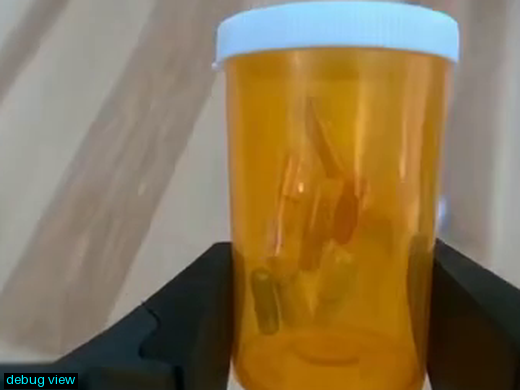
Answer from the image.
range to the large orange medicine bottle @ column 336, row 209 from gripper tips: 0.031m
